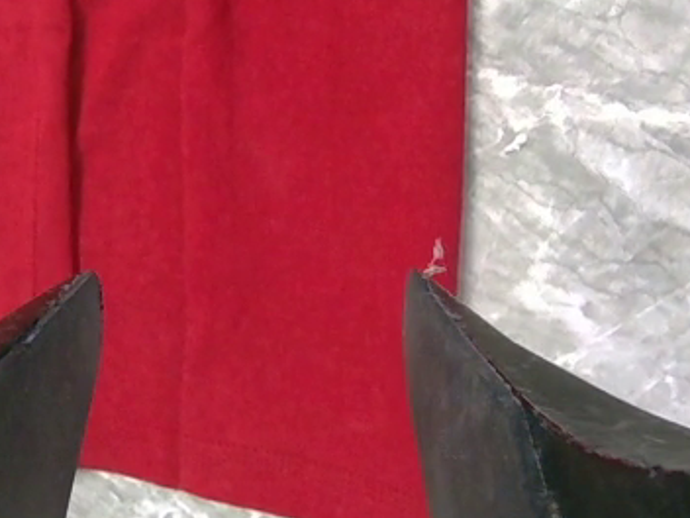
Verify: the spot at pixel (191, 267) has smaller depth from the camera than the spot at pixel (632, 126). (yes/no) no
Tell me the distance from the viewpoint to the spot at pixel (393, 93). 10.6 inches
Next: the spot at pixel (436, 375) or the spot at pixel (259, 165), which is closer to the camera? the spot at pixel (436, 375)
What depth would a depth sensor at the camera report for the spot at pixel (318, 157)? 11.1 inches
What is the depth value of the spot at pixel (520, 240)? 10.7 inches
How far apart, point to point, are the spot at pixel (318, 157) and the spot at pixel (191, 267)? 2.8 inches
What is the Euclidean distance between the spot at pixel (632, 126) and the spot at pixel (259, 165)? 5.1 inches
